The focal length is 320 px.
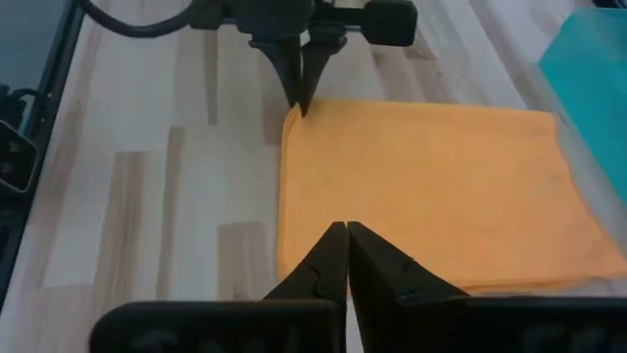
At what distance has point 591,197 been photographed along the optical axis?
32.4 centimetres

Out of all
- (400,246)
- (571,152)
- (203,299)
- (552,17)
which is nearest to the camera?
(203,299)

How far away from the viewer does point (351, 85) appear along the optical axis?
1.159ft

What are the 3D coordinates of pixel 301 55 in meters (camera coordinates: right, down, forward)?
(-0.011, -0.108, 0.279)

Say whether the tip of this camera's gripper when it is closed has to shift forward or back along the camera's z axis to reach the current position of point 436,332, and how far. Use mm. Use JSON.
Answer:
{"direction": "back", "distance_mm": 65}

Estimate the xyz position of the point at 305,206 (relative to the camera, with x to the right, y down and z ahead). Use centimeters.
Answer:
(-0.7, 2.5, 27.8)

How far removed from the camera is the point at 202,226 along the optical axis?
0.258 meters

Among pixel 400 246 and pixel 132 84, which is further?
pixel 132 84

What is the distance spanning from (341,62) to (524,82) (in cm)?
23.4

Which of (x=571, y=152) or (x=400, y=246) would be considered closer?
(x=400, y=246)

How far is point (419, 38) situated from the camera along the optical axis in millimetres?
408

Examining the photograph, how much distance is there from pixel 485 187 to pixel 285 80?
0.219m

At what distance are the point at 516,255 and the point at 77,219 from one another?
1.216 ft

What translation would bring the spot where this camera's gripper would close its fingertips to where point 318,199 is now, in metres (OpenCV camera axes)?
(-0.006, 0.001, 0.174)

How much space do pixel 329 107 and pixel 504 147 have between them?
0.193 meters

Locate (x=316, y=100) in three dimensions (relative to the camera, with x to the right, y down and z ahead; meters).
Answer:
(0.003, -0.081, 0.335)

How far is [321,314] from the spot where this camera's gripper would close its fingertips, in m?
0.075

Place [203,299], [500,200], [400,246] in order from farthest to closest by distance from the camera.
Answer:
[500,200], [400,246], [203,299]

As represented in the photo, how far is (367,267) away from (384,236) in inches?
7.97

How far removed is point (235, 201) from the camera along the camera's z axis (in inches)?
10.71

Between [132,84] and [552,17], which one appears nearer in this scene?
[132,84]

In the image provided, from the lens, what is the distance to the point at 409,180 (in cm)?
30.4

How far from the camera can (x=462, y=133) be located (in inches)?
13.46

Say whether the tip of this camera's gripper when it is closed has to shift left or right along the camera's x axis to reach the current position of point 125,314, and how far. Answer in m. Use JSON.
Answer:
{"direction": "left", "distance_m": 0.031}

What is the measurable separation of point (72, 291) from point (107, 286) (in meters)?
0.023

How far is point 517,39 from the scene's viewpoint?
436 millimetres

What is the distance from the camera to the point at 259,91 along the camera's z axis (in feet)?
1.089
